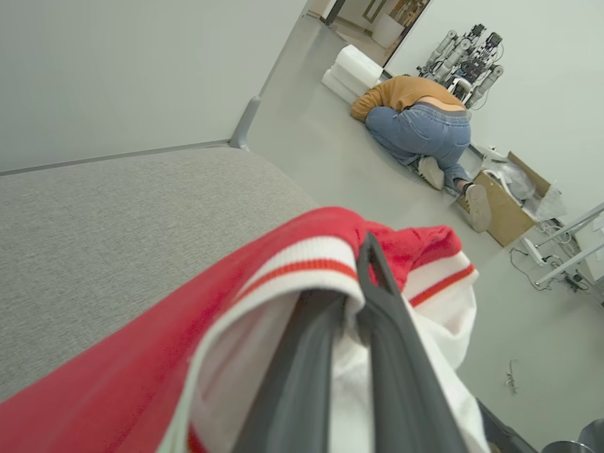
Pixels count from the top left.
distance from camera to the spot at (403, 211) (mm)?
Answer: 1651
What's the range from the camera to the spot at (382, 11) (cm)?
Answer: 379.0
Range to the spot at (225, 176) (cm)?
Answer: 49.2
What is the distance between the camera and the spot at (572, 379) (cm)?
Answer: 133.2
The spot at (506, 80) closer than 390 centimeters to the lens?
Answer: Yep.
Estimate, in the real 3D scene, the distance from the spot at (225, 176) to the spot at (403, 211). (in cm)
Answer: 130.8
